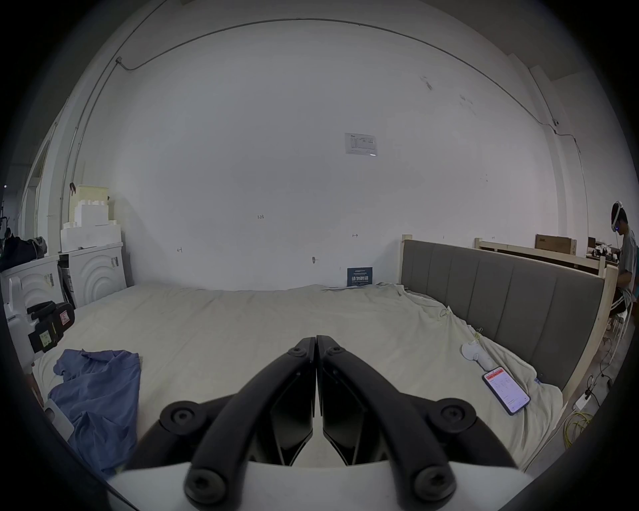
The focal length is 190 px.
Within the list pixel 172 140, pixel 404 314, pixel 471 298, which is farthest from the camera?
pixel 172 140

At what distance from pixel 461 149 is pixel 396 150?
0.720m

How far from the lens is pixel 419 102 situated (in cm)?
110.3

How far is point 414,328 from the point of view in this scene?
0.609m

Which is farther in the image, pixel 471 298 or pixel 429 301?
pixel 429 301

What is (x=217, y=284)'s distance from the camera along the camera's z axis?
3.917ft

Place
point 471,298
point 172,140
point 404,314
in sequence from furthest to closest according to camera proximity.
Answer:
1. point 172,140
2. point 404,314
3. point 471,298

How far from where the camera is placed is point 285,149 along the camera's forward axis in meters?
1.111

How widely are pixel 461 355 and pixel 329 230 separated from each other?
0.991 m

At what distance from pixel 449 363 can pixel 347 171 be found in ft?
3.835

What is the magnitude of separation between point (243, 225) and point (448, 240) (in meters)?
1.536

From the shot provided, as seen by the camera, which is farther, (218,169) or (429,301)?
(218,169)

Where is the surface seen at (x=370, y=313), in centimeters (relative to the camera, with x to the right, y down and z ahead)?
(21.8, 24.9, 77.5)

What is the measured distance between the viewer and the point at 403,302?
831 mm

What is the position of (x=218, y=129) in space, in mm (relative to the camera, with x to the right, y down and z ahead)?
(-735, -918, 1040)

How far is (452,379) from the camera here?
34.7cm

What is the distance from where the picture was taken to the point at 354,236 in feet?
4.033

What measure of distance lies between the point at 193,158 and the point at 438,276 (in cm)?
170.7

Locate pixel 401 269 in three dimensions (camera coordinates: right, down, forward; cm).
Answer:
(54.1, 9.1, 118.6)

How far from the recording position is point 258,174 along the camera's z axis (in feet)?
3.678

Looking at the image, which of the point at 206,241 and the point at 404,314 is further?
the point at 206,241

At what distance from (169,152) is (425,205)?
6.598ft

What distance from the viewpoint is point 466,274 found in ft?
1.939
